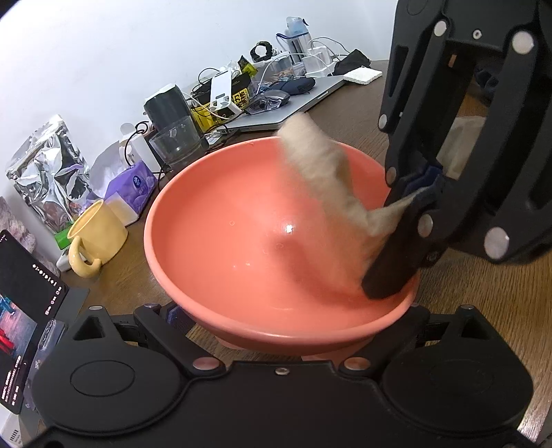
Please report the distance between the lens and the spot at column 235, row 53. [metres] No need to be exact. About 0.66 metres
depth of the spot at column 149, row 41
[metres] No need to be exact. About 0.48 metres
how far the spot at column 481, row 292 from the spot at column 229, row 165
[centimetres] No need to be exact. About 18 centimetres
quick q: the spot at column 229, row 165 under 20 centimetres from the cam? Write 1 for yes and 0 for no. 1
